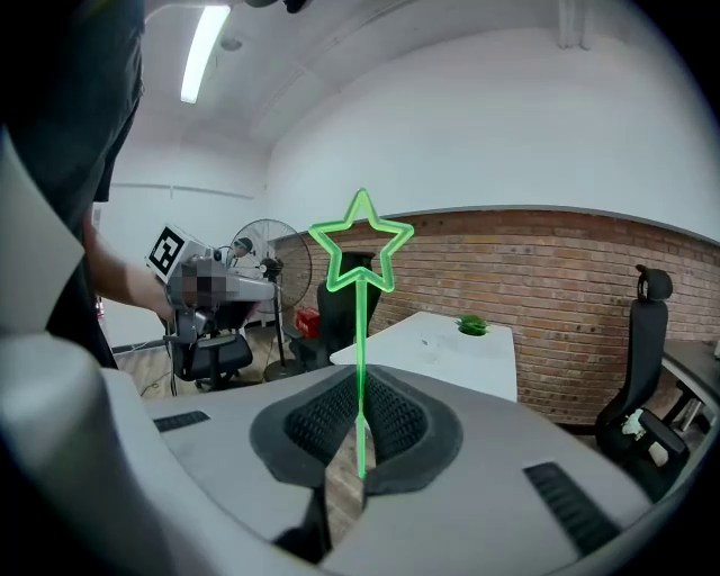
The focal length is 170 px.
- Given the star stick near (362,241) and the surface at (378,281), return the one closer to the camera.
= surface at (378,281)
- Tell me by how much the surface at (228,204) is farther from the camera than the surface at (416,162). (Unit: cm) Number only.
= 114
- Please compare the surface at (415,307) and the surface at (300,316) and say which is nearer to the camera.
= surface at (415,307)
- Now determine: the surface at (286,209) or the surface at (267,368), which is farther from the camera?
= surface at (286,209)
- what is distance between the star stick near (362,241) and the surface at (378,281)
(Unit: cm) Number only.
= 146
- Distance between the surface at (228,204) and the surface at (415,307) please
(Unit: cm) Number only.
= 298
